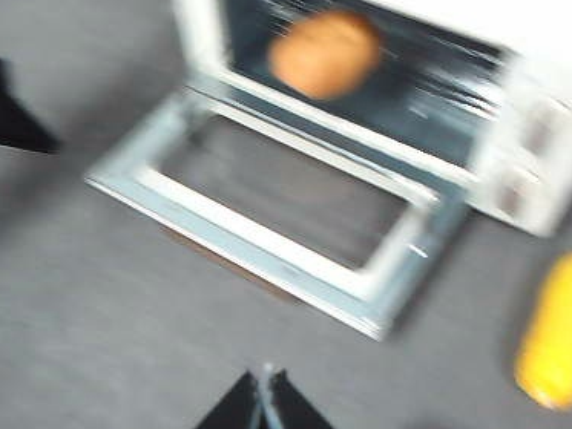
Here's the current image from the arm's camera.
> Need depth of point column 371, row 399 from the camera. No need to be exact.
Roughly 53 centimeters.
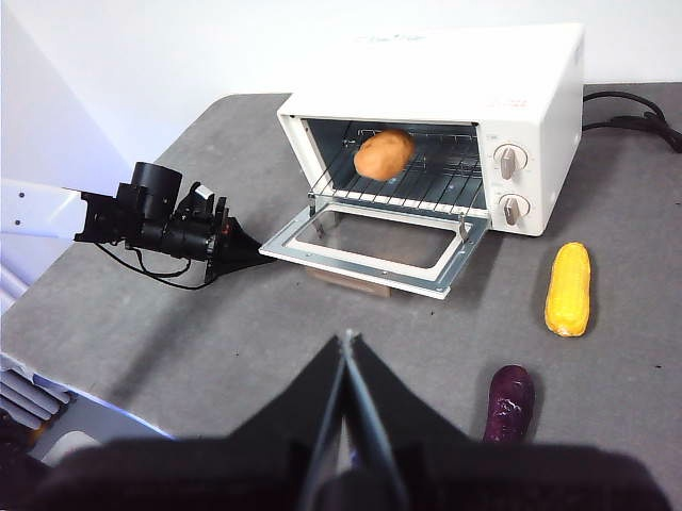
> Need depth of point column 330, row 219 from the camera. No need to be exact.
Roughly 80 centimeters.
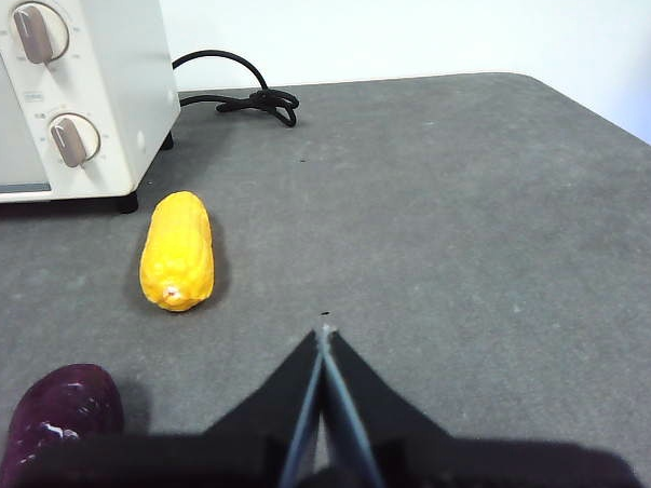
> Need depth of point column 87, row 206 from the camera. No need to be exact.
Roughly 44 centimeters.
